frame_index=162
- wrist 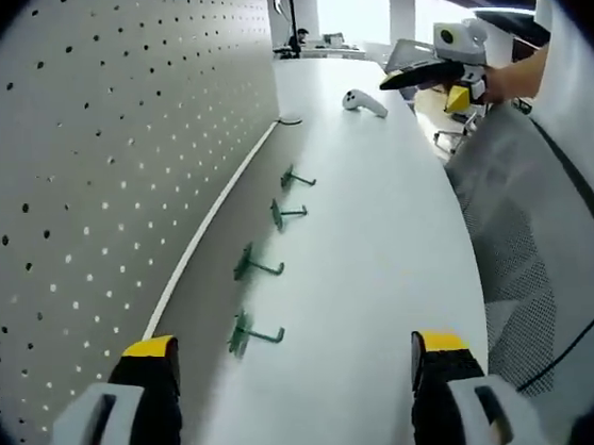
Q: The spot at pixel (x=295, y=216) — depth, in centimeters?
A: It's 28.2 centimetres away.
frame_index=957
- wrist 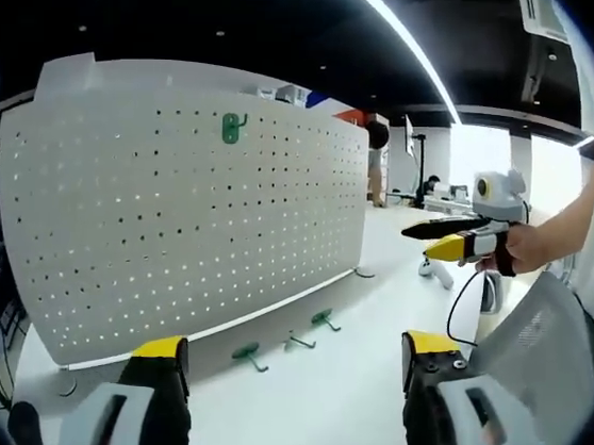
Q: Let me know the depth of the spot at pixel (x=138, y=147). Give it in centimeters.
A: Maybe 21.0 centimetres.
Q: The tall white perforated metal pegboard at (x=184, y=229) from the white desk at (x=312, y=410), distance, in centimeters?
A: It comes to 27.9 centimetres.
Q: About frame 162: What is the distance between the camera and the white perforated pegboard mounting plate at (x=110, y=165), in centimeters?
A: It's roughly 12.7 centimetres from the lens.
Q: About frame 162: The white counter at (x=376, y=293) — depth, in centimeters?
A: It's roughly 20.5 centimetres from the lens.
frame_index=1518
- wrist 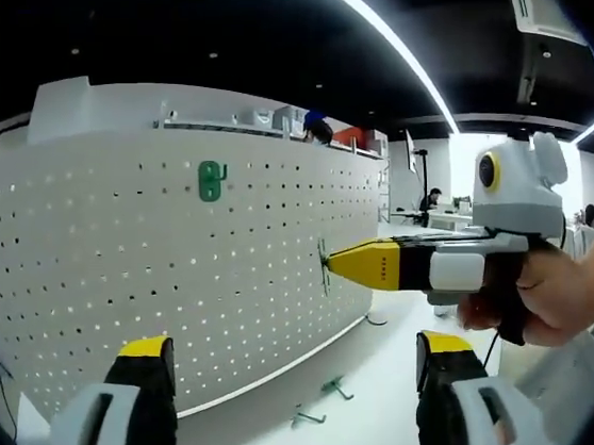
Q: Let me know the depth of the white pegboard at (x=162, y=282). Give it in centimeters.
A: The depth is 20.0 centimetres.
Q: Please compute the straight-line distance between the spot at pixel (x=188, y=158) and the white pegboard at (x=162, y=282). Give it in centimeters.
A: I get 13.4 centimetres.
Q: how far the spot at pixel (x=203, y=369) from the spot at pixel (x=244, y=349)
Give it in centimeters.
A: approx 6.7 centimetres
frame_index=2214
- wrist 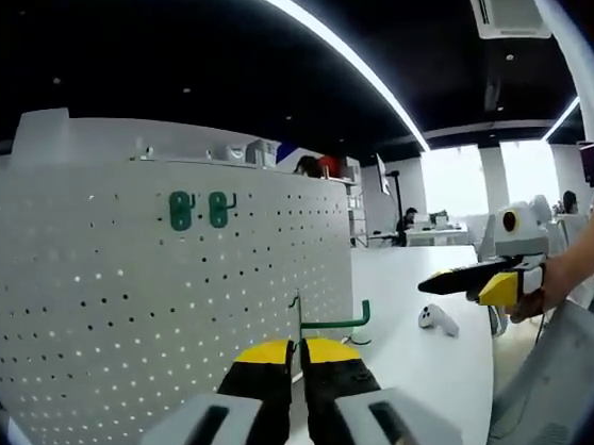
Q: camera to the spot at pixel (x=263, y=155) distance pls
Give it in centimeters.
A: The spot at pixel (x=263, y=155) sits about 278.5 centimetres away.
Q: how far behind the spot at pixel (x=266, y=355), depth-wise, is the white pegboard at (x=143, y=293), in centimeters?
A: The gap is 10.6 centimetres.
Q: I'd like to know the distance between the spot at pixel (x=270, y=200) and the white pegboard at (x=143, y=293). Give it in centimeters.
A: Approximately 21.9 centimetres.
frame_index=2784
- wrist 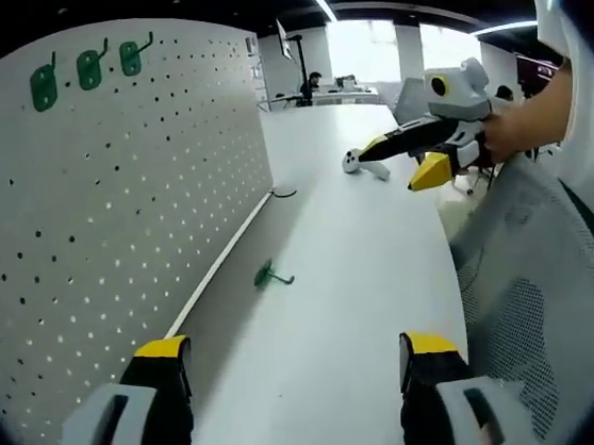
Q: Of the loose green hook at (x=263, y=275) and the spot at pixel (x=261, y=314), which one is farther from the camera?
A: the loose green hook at (x=263, y=275)
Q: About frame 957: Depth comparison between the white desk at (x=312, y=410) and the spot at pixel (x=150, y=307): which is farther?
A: The spot at pixel (x=150, y=307), by depth.
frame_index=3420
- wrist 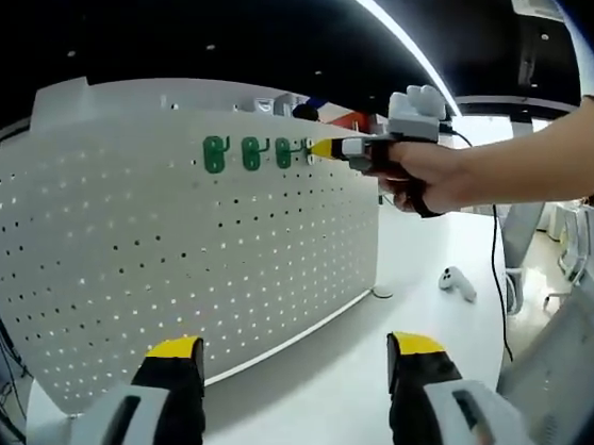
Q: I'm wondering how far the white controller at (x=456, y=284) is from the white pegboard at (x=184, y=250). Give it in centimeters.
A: That's roughly 57.7 centimetres.
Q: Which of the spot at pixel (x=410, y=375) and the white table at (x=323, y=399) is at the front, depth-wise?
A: Pretty sure it's the spot at pixel (x=410, y=375).
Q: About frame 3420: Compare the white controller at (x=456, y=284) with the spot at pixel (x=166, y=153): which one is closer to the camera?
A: The spot at pixel (x=166, y=153) is the nearer one.
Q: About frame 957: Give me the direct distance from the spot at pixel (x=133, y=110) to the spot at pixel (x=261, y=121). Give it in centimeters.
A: 19.0 centimetres
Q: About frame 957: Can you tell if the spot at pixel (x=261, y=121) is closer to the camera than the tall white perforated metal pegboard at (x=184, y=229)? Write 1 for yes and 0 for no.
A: 0
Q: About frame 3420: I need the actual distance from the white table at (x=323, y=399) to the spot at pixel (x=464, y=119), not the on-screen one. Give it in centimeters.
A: Estimated: 611.0 centimetres.
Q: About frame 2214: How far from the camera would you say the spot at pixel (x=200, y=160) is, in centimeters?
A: The spot at pixel (x=200, y=160) sits about 229.2 centimetres away.
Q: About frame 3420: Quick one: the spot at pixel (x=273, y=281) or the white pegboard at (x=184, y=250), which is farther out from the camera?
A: the spot at pixel (x=273, y=281)
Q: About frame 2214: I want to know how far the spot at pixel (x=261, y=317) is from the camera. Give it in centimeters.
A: The depth is 30.5 centimetres.
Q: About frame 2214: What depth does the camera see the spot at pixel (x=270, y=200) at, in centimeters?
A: 33.6 centimetres or so.
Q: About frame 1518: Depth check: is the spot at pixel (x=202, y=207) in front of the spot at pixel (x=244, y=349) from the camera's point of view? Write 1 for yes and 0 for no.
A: 1
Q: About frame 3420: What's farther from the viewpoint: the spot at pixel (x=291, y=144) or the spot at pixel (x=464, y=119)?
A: That would be the spot at pixel (x=464, y=119).
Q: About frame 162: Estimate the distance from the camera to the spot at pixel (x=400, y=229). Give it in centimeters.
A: About 25.8 centimetres.
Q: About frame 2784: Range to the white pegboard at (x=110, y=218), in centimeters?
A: About 16.0 centimetres from the camera.
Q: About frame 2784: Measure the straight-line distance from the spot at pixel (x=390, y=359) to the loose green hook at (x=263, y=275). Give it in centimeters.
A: My estimate is 19.4 centimetres.
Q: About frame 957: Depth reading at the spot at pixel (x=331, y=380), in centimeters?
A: Estimated at 24.1 centimetres.
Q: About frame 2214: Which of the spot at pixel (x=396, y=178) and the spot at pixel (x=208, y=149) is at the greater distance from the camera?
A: The spot at pixel (x=208, y=149) is further away.
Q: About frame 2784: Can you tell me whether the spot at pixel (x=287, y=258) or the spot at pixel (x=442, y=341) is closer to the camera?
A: That would be the spot at pixel (x=442, y=341).
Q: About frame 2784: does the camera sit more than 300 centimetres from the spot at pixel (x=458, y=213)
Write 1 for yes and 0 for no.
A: 0
